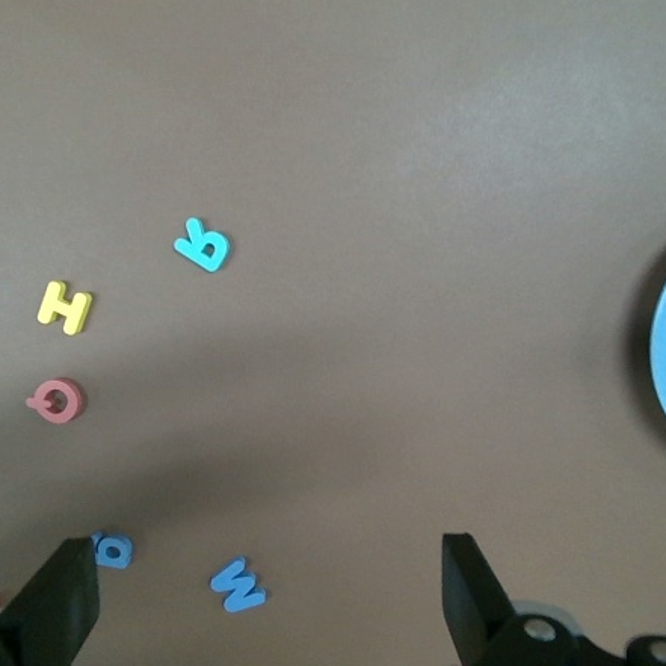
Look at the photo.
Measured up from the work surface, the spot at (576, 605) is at 0 cm.
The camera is 41 cm above the work surface.
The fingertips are 25 cm off the work surface.
